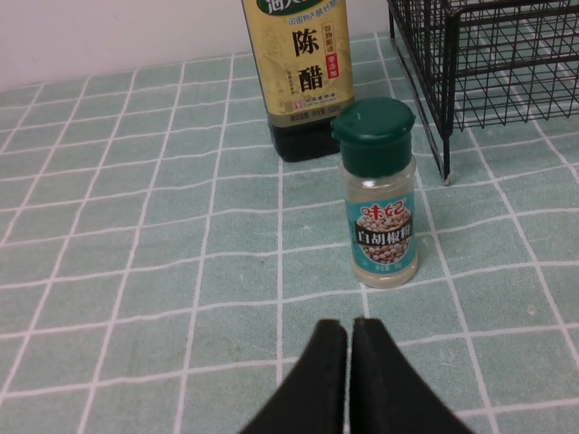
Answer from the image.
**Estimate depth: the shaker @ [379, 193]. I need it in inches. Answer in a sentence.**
Along the camera's viewing axis, the shaker @ [379, 193] is 10.2 in out.

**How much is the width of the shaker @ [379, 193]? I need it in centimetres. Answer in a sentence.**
In reality, the shaker @ [379, 193] is 3.4 cm wide.

